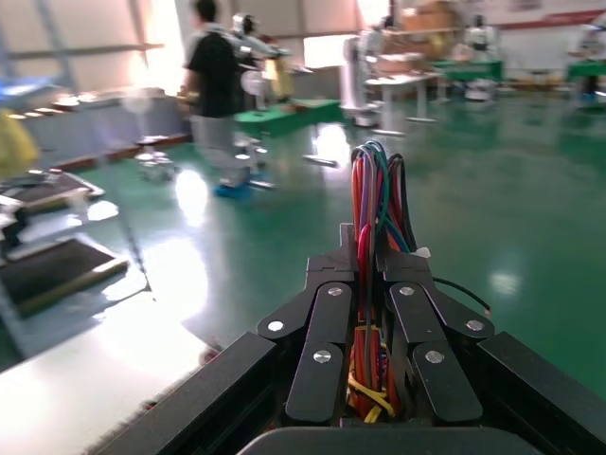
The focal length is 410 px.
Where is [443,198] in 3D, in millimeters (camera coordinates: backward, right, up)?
(-3314, 1157, 237)

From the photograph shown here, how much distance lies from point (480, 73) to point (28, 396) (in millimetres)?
6805

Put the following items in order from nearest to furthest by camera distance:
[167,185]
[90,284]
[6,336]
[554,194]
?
[90,284], [6,336], [554,194], [167,185]

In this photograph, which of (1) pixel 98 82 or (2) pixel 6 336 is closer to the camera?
(2) pixel 6 336

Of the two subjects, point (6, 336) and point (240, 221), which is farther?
point (240, 221)

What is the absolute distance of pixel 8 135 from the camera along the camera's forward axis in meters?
2.42

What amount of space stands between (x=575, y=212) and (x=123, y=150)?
494.7cm

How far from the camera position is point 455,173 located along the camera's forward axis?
12.324 ft

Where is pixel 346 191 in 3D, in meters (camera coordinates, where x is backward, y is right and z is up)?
(-3.659, 0.388, 0.323)

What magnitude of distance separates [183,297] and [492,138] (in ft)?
12.65

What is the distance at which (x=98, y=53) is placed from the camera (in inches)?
191.88

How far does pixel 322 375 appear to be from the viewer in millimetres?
84

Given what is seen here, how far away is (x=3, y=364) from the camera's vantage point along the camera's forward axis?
204.5cm

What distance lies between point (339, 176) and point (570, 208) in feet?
6.52

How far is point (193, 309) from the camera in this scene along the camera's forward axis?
7.646 ft

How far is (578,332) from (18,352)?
8.795ft

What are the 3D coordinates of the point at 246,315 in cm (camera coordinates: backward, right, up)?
(-220.1, -29.2, -46.2)

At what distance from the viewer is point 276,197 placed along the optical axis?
370.7 cm

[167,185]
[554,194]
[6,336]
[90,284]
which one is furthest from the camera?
[167,185]

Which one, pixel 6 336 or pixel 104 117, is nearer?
pixel 6 336

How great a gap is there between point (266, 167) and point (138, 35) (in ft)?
7.31

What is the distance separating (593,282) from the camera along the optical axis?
6.797ft

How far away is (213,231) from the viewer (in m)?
3.24
